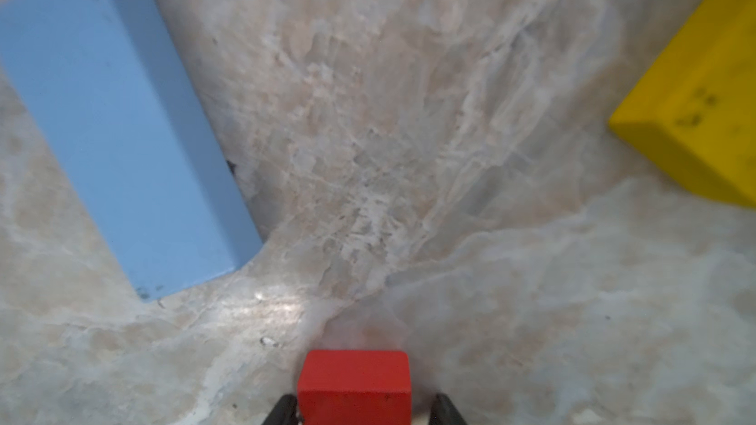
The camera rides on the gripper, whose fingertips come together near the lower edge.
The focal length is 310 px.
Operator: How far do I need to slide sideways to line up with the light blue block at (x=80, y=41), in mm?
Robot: Left 55 millimetres
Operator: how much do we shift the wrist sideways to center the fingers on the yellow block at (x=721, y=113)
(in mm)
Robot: Right 64 millimetres
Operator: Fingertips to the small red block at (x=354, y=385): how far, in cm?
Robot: 2.1 centimetres
